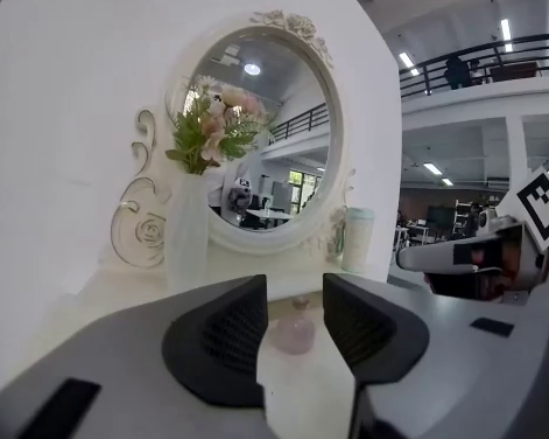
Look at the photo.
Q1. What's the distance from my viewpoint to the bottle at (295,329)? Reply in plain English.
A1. Looks like 370 mm.

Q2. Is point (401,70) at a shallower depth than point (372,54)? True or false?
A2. False

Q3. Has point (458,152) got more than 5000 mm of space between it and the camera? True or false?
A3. False

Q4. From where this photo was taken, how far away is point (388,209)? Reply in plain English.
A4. It's roughly 759 mm from the lens.

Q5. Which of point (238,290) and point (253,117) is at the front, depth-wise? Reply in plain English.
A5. That would be point (238,290).

